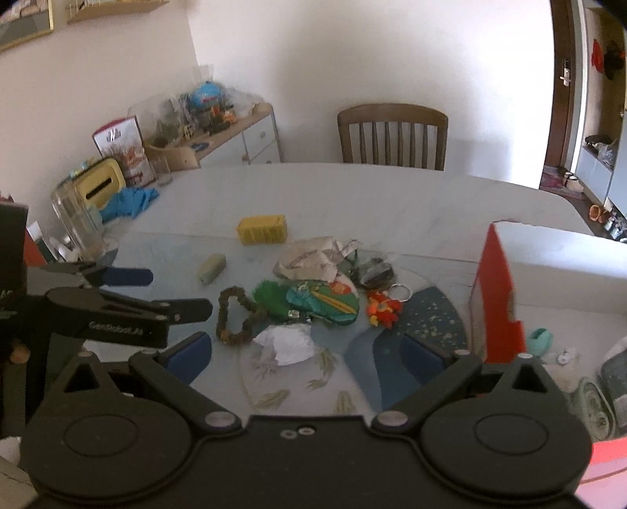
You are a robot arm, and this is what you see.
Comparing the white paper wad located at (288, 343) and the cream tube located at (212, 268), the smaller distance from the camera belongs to the white paper wad.
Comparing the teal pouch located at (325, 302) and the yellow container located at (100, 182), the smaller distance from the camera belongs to the teal pouch.
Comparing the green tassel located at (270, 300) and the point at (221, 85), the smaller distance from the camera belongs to the green tassel located at (270, 300).
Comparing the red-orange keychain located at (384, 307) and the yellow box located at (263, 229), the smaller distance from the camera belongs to the red-orange keychain.
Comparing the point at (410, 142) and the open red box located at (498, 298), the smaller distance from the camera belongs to the open red box located at (498, 298).
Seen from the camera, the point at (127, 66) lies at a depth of 753 millimeters.
